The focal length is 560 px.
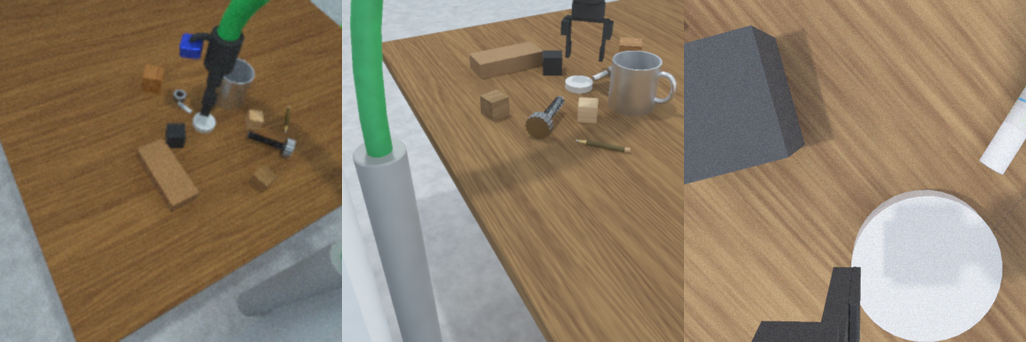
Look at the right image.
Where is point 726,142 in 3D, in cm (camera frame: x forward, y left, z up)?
(18.0, 4.1, 0.9)

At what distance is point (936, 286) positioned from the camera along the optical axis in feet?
0.704

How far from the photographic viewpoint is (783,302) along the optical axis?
0.763 ft

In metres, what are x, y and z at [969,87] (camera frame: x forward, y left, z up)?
(0.217, -0.045, 0.033)

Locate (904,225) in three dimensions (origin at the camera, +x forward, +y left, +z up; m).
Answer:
(0.212, -0.019, -0.021)

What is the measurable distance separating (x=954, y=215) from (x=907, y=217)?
0.059 feet

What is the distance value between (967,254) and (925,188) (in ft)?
0.101

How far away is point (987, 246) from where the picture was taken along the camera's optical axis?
0.212 meters

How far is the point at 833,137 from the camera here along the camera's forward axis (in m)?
0.222

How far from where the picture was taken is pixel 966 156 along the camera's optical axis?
22.1cm

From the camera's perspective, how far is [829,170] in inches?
8.82

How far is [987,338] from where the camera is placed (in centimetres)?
23.2

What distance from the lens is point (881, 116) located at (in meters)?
0.220

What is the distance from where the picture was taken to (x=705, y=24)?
0.218m
